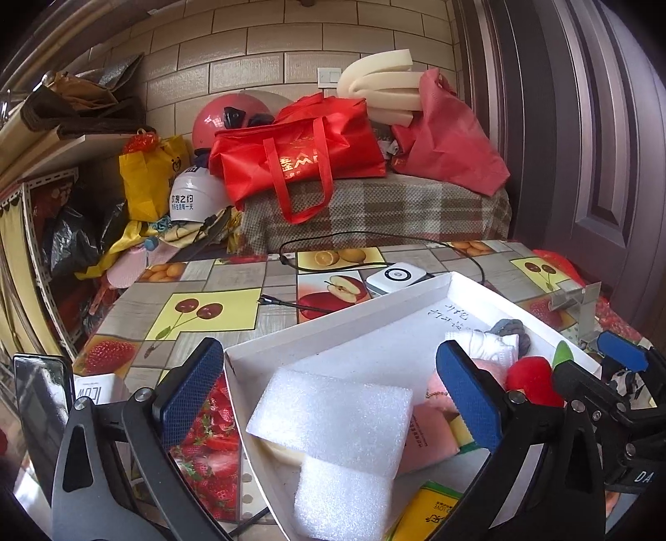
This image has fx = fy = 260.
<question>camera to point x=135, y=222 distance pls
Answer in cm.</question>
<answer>59.9 cm.</answer>
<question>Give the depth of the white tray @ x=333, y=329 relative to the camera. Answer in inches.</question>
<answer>9.8 in.</answer>
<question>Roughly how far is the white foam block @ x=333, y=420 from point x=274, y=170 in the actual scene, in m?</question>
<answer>0.496 m.</answer>
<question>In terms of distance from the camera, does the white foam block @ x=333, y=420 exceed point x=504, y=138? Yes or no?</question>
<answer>No.</answer>
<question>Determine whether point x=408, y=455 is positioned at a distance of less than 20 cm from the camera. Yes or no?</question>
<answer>Yes.</answer>
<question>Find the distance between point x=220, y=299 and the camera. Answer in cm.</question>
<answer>35.5 cm.</answer>
